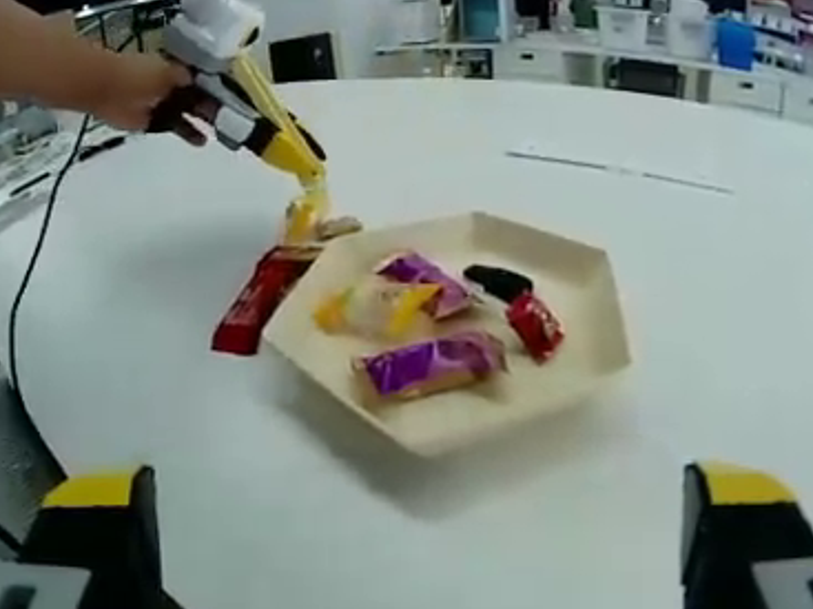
(1) whats closer to the camera the snack seen at column 377, row 311 or the purple-wrapped sweet seen at column 453, row 362
Solution: the purple-wrapped sweet
(2) is the snack seen at column 377, row 311 over 5 centimetres wide
Solution: nope
(3) Quick one: depth of the pale hexagonal tray? A rough figure will do. Say it as you would aloud.
Solution: thirty-two centimetres
(4) Find the distance between the pale hexagonal tray seen at column 570, row 273 and the snack seen at column 377, row 311. A rough figure will do. Say it as you would aloud.
Solution: fourteen centimetres
